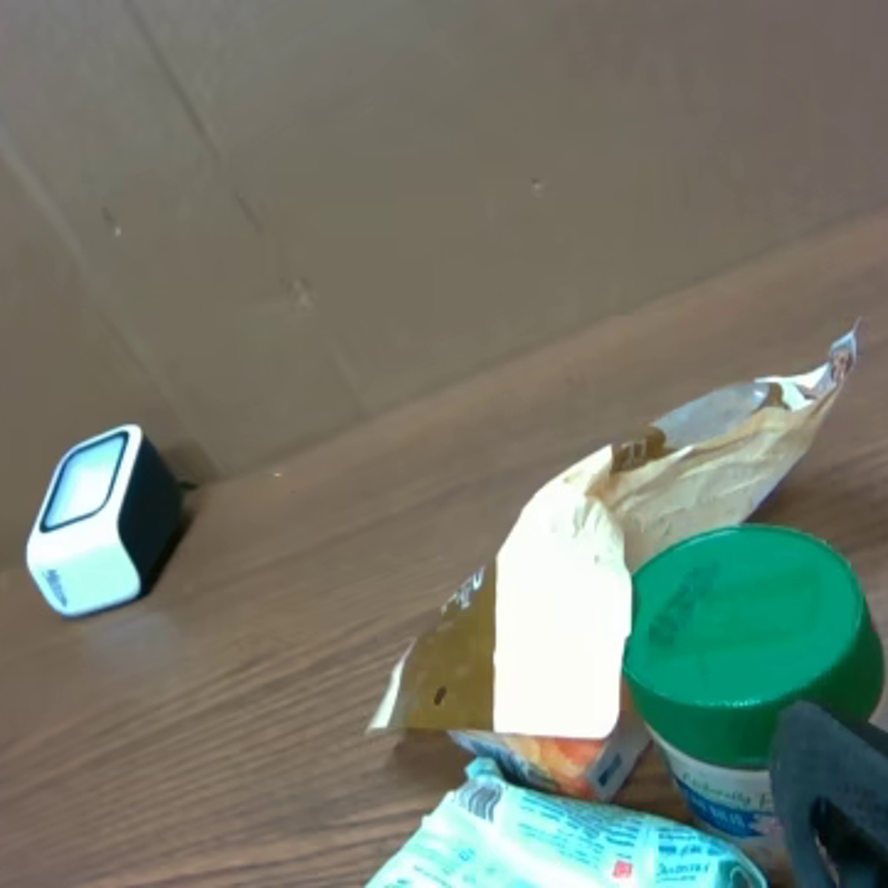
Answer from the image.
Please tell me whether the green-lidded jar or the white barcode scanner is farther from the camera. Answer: white barcode scanner
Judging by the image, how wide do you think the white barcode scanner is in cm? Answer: 10.4
